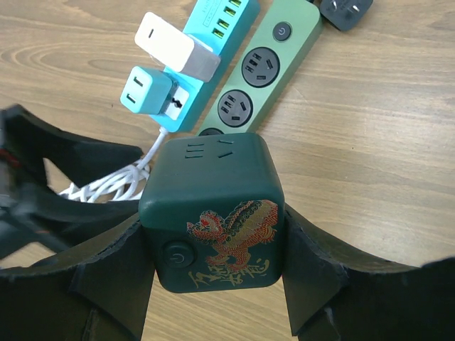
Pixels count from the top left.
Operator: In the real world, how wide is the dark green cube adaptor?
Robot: Approximately 5.5 cm.
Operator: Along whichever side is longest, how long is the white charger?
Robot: Roughly 7.4 cm.
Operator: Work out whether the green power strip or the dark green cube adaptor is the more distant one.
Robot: The green power strip is further away.
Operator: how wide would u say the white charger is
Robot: Somewhere near 2.9 cm.
